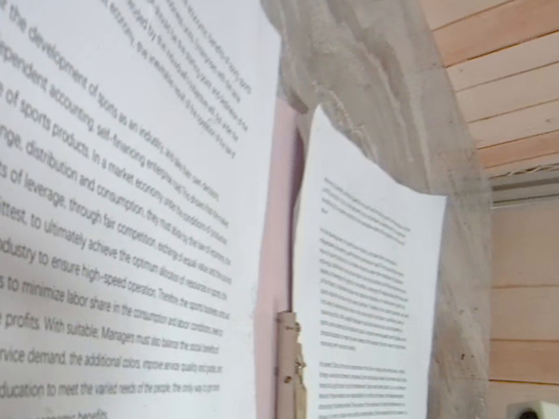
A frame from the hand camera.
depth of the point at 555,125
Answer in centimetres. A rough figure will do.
86 centimetres.
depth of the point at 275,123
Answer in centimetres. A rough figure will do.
30 centimetres.
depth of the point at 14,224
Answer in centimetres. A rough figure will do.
11 centimetres.
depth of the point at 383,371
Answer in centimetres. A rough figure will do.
42 centimetres.
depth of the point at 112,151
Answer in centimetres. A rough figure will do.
15 centimetres.
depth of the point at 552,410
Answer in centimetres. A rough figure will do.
50 centimetres.
